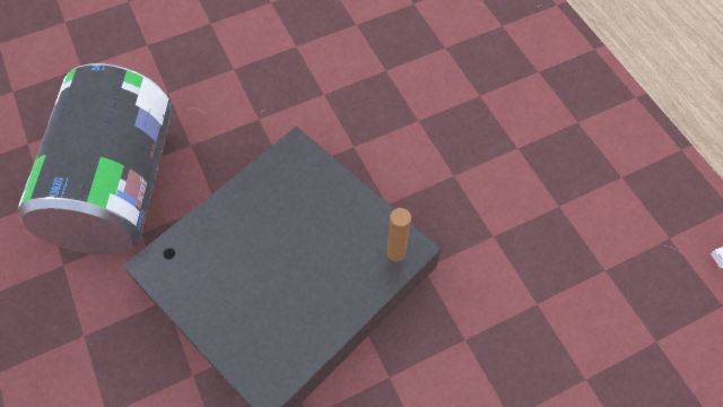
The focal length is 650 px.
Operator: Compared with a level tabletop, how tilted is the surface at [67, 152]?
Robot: about 5°
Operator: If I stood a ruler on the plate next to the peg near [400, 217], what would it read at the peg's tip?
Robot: about 5.0 centimeters
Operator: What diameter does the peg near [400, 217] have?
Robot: about 1.2 centimeters
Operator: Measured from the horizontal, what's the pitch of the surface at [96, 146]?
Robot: about 20°
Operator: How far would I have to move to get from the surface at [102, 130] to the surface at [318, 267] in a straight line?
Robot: about 15.9 centimeters
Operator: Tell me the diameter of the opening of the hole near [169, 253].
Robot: about 0.8 centimeters
